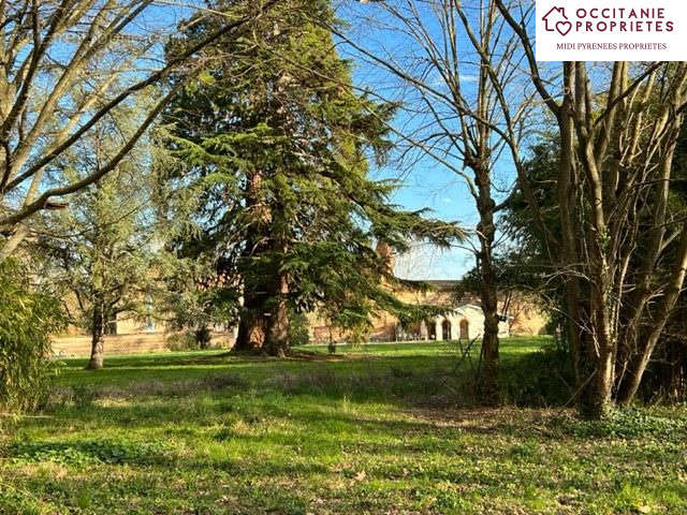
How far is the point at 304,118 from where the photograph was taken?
19.0m

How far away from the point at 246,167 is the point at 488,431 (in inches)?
620

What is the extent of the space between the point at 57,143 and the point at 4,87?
2.88ft

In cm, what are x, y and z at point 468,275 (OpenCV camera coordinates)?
(245, 35, 1305)

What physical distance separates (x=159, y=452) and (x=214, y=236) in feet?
54.1

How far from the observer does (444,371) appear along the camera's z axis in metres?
15.2

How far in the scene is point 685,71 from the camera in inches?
344

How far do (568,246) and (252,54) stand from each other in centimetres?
498

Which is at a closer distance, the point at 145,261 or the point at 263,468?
the point at 263,468

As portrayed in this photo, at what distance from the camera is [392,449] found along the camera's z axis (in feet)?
25.5

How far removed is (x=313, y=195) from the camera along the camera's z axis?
76.7 ft

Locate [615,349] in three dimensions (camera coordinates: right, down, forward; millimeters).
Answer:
(3773, 1272, 9227)

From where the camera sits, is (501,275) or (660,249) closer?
(660,249)

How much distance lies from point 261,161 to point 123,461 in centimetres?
1701

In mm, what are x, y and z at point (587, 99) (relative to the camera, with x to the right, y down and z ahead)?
(3288, -2132, 8961)

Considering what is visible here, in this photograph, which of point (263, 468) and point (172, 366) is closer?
point (263, 468)

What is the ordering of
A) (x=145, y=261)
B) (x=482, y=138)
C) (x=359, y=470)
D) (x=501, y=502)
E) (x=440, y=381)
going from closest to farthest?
(x=501, y=502) → (x=359, y=470) → (x=482, y=138) → (x=440, y=381) → (x=145, y=261)

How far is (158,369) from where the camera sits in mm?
19734

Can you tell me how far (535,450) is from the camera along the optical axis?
7.45 m

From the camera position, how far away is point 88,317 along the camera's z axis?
72.4 feet

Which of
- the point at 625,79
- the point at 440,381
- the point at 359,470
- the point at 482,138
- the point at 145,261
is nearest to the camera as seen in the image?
the point at 359,470

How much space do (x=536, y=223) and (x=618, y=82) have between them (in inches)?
120

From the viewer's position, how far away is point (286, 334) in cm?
2511
